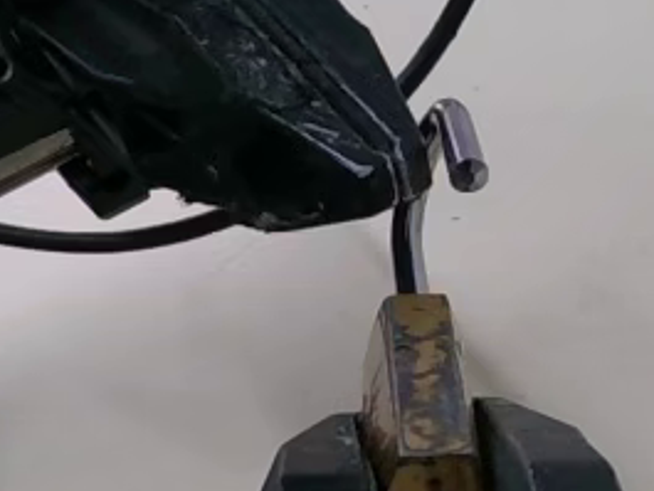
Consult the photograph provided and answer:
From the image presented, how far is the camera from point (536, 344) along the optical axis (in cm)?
27.2

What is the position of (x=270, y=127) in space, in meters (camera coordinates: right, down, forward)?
(-0.006, -0.013, 0.110)

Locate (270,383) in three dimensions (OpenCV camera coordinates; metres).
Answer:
(-0.017, 0.042, 0.295)

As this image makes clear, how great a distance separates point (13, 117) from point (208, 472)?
0.150 m

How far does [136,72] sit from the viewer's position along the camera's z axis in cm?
12.7

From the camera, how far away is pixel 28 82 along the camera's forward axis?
0.497 feet

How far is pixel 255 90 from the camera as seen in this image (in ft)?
0.367

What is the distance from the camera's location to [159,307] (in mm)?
343

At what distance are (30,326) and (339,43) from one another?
271mm

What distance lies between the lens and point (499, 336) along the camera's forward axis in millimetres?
279

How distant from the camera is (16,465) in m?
0.302

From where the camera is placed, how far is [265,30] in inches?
4.81

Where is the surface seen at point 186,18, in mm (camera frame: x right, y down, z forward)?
(-18, -28, 125)

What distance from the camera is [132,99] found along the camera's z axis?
0.127 m
